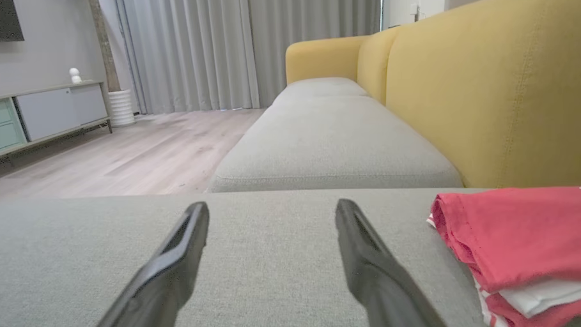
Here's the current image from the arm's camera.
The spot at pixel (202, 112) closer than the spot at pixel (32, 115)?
No

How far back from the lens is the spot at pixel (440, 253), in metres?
0.31

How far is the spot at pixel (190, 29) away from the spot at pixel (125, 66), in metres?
0.94

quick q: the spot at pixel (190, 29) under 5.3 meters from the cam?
Yes

